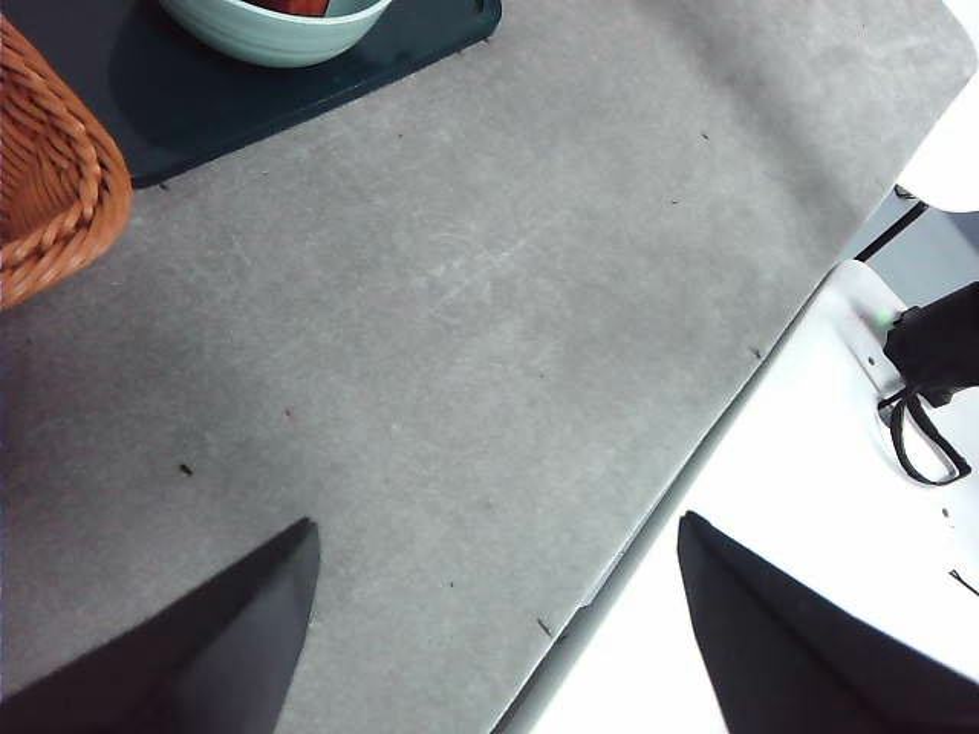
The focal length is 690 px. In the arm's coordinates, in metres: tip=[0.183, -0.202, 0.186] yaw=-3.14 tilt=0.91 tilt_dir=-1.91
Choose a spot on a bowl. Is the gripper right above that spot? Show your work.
Bowl: pixel (247, 31)
Spot straight below the gripper: (329, 640)
Gap right in the image ≈ -0.071 m
Gap up in the image ≈ 0.224 m
Image right, in the arm's axes = (cos(yaw), sin(yaw)) = (cos(-3.14), sin(-3.14)) = (-1.000, -0.002)
Image up, in the arm's axes = (-sin(yaw), cos(yaw)) = (0.002, -1.000)
Move = gap right × image right + gap up × image up = -0.071 × (-1.000, -0.002) + 0.224 × (0.002, -1.000) = (0.071, -0.224) m
New position = tip + move = (0.183, -0.202) + (0.071, -0.224) = (0.254, -0.426) m
Distance to move = √(0.071² + (-0.224)²) = 0.235 m
Lined up (within 0.02 m)? 0.235 ≥ 0.02, so no
